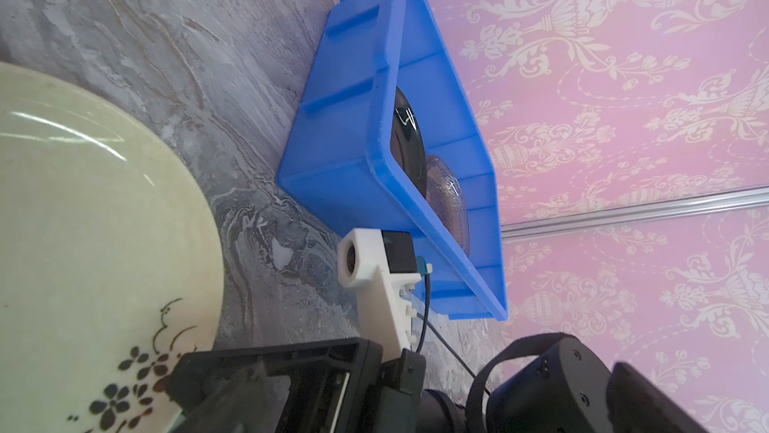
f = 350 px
Question: From the jaws, how far left or right is the dark motif at <125, 400>? Measure in inches. Return JSON. Count right as positive.
Answer: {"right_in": -5.1}

Question: The cream plate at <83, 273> — left of the gripper or not? Return JSON.
Answer: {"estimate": true}

Question: How far vertically does the dark motif at <125, 400> sit from the gripper's forward line, in the gripper's own frame? Measure in inches. Return JSON. Positive means up.
Answer: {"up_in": -2.1}

Question: I need to line up with the blue bin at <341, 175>. How far sideways? Measure in inches. Return JSON. Use signs: + is right.
Answer: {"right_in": -2.5}

Question: In the approach direction, what's the distance between the fingertips and the dark motif at <125, 400>? Measure in inches. Return JSON.
Answer: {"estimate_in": 1.2}

Question: How far away along the pointing direction is the blue bin from the gripper fingertips? Measure in inches. Return JSON.
Answer: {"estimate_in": 5.9}

